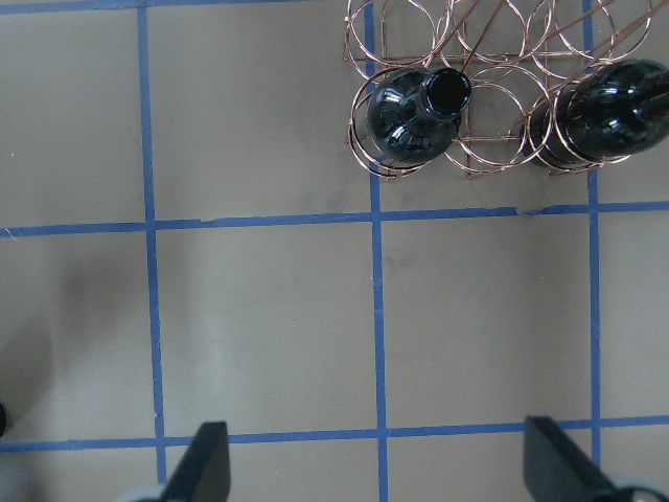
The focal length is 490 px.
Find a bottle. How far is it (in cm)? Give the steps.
Location: (419, 135)
Opposite edges: (419, 69), (419, 162)
Apparent size = 162 - 69 = 93 px
Physical size ≈ 6.6 cm
Depth = focal length * physical size / apparent size = 490 * 6.6 / 93 = 34.8 cm
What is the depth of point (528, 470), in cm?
14.2
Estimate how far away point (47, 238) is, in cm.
52.4
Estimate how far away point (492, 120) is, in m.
0.521
